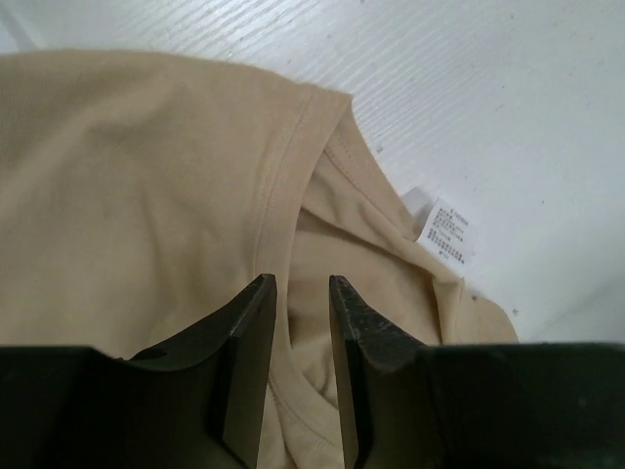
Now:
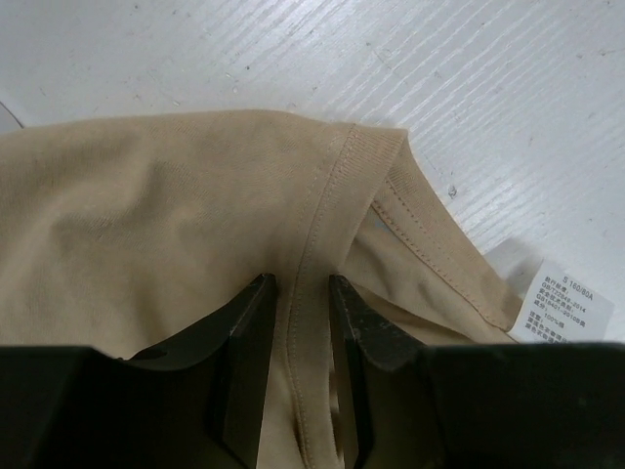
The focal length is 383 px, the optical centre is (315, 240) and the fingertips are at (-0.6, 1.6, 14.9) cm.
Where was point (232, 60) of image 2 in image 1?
[230, 31]
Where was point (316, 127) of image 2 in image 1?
[290, 87]
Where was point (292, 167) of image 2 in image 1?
[270, 117]
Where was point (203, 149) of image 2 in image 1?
[203, 92]
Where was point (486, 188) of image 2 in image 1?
[400, 148]
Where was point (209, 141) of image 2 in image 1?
[209, 87]
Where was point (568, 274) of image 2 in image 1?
[453, 208]
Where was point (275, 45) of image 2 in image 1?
[264, 26]
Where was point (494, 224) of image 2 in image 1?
[406, 175]
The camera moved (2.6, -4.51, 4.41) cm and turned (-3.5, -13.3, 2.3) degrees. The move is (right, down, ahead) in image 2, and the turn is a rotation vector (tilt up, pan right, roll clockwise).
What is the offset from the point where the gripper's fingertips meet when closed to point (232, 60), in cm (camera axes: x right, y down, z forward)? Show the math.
Same point in image 1: (230, 31)
Lens distortion: small
Corrected for the turn = (230, 31) rotated by (3.5, 13.3, -2.3) degrees = (310, 8)
Disparity in x = 310 - 232 = 78 px
Pixels from centre = 310 - 315 = -5 px
Depth = (focal length * move right - pixels from centre * move ahead) / disparity = (383 * 2.6 - (-5) * 4.41) / 78 = (995.8 - (-22.05)) / 78 = 1017.85 / 78 = 13.0 cm
Right of the camera = (x - centre x) * depth / focal length = (232 - 315) * 13.0 / 383 = -2.8 cm
Down from the camera = (y - centre y) * depth / focal length = (60 - 240) * 13.0 / 383 = -6.1 cm
From the fingertips = (right, down, depth) - fingertips = (-2.8, -6.1, 13.0) - (-0.6, 1.6, 14.9) = (-2.2, -7.7, -1.9) cm
Between the fingers? no
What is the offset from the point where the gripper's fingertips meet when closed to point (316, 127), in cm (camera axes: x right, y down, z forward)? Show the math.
Same point in image 1: (290, 87)
Lens distortion: small
Corrected for the turn = (290, 87) rotated by (3.5, 13.3, -2.3) degrees = (373, 57)
Disparity in y = 57 - 127 = -70 px
Pixels from centre = 57 - 240 = -183 px
Depth = (focal length * move down - pixels from centre * move ahead) / disparity = (383 * (-4.51) - (-183) * 4.41) / (-70) = (-1727.33 - (-807.03)) / (-70) = -920.3 / (-70) = 13.1 cm
Right of the camera = (x - centre x) * depth / focal length = (316 - 315) * 13.1 / 383 = 0.0 cm
Down from the camera = (y - centre y) * depth / focal length = (127 - 240) * 13.1 / 383 = -3.9 cm
From the fingertips = (right, down, depth) - fingertips = (0.0, -3.9, 13.1) - (-0.6, 1.6, 14.9) = (0.6, -5.5, -1.8) cm
Between the fingers? no
